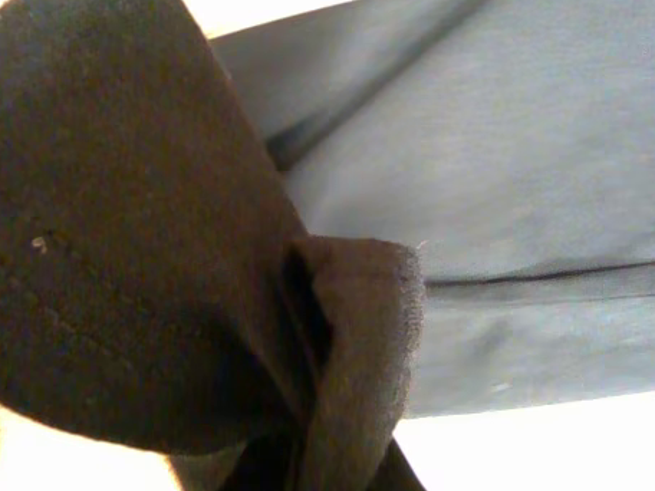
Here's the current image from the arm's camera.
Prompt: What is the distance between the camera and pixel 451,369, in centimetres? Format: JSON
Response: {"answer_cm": 21.8}

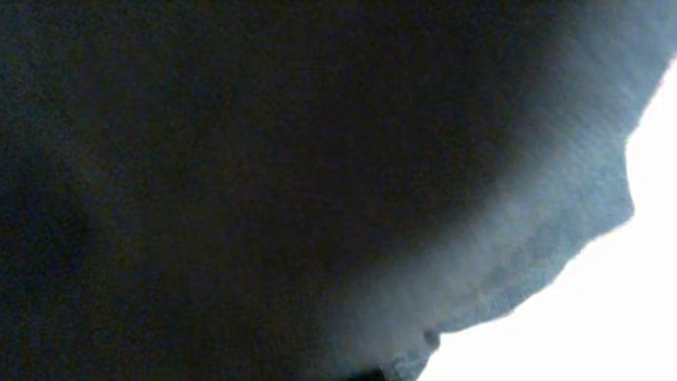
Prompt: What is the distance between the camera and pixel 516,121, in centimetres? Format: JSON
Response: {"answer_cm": 8.4}

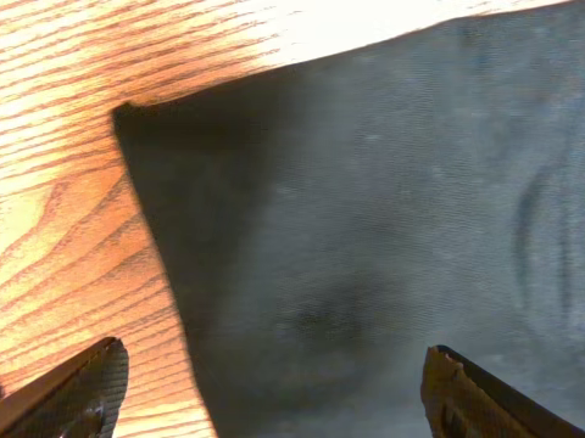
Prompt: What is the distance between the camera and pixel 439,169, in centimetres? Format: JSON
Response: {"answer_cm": 16.6}

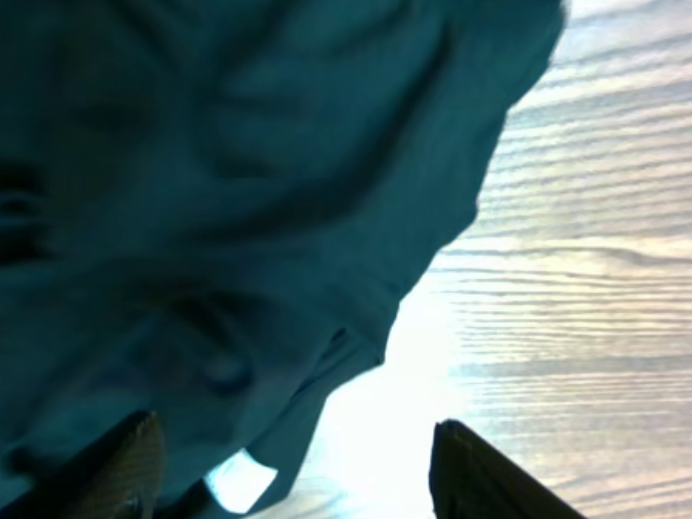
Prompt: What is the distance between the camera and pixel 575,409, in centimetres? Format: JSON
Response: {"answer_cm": 30.3}

